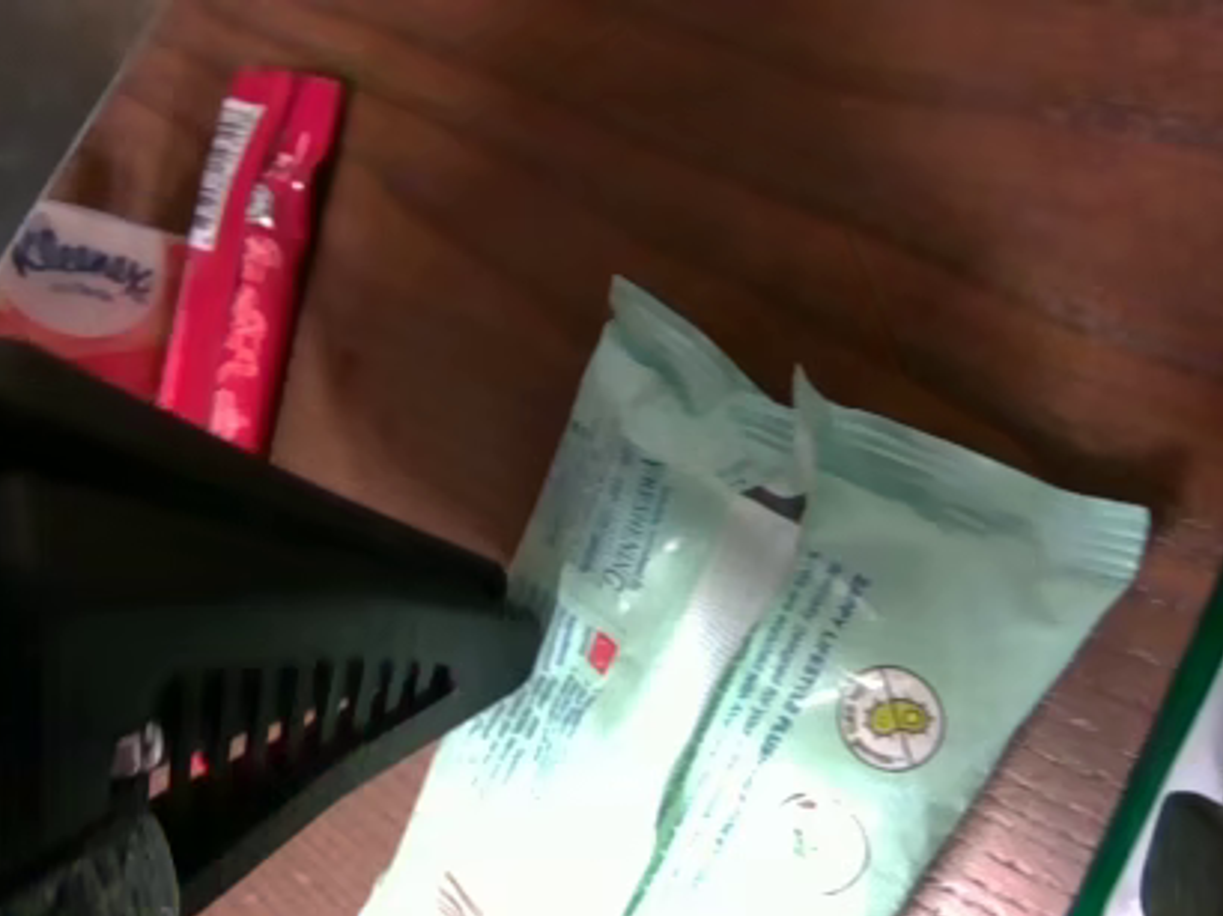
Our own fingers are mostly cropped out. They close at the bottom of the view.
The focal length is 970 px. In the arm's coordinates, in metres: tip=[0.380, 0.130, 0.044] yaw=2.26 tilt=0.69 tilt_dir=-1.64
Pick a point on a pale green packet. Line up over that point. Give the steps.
Pale green packet: at (964, 565)
Spot straight below the gripper: (781, 808)
Offset right in the image ≈ 0.022 m
Offset up in the image ≈ 0.031 m
Image right, in the arm's axes = (cos(yaw), sin(yaw)) = (cos(2.26), sin(2.26)) = (-0.636, 0.772)
Image up, in the arm's axes = (-sin(yaw), cos(yaw)) = (-0.772, -0.636)
Move = offset right × image right + offset up × image up = 0.022 × (-0.636, 0.772) + 0.031 × (-0.772, -0.636) = (-0.038, -0.003) m
New position = tip + move = (0.380, 0.130) + (-0.038, -0.003) = (0.342, 0.127) m
Length of the move = √((-0.038)² + (-0.003)²) = 0.038 m
Lined up before the move (within 0.02 m)? 0.038 ≥ 0.02, so no
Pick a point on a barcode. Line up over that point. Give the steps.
Barcode: at (243, 114)
Spot straight below the gripper: (781, 808)
Offset right in the image ≈ -0.127 m
Offset up in the image ≈ 0.124 m
Image right, in the arm's axes = (cos(yaw), sin(yaw)) = (cos(2.26), sin(2.26)) = (-0.636, 0.772)
Image up, in the arm's axes = (-sin(yaw), cos(yaw)) = (-0.772, -0.636)
Move = offset right × image right + offset up × image up = -0.127 × (-0.636, 0.772) + 0.124 × (-0.772, -0.636) = (-0.015, -0.177) m
New position = tip + move = (0.380, 0.130) + (-0.015, -0.177) = (0.365, -0.047) m
Length of the move = √((-0.015)² + (-0.177)²) = 0.178 m
Lined up before the move (within 0.02 m)? 0.178 ≥ 0.02, so no
